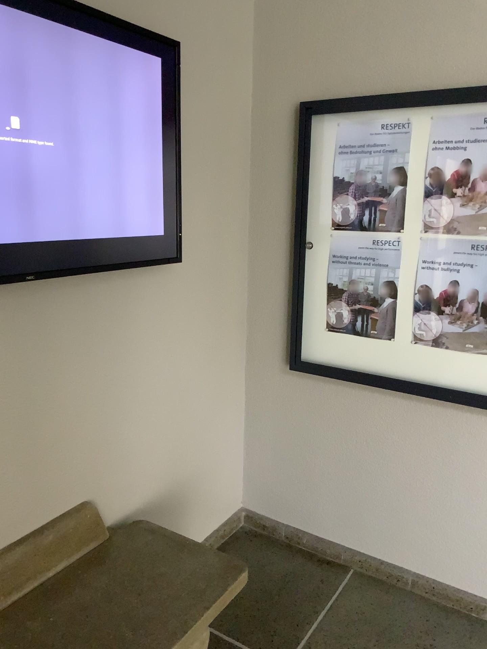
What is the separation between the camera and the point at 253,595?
2.21 metres

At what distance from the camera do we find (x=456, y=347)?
2027 millimetres

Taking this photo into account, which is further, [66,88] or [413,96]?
[413,96]

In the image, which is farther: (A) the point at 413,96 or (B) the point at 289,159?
(B) the point at 289,159

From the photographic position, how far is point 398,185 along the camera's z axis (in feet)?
6.77

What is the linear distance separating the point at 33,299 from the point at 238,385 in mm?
1260

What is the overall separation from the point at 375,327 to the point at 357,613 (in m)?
1.14

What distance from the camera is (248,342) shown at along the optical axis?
2582 millimetres

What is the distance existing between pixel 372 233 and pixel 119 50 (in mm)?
1141

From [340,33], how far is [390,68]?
0.26 metres

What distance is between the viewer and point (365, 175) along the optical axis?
2.13 metres

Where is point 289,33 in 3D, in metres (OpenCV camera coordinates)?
(0.19, -1.16, 2.20)

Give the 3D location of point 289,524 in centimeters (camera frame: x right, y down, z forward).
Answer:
(23, 100, 261)

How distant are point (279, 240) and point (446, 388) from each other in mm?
926

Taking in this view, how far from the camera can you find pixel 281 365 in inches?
98.1

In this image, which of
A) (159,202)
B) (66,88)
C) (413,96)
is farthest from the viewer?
(413,96)

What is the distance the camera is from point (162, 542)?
1.83 metres

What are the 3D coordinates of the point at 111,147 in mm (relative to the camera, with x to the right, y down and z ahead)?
(-395, -514, 1627)

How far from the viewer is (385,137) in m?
2.05

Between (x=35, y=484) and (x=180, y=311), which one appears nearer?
(x=35, y=484)

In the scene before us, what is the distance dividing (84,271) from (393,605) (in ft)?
5.88

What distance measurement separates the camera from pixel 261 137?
235 cm

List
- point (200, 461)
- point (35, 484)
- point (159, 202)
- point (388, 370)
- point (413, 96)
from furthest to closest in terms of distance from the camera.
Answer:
point (200, 461), point (388, 370), point (413, 96), point (159, 202), point (35, 484)
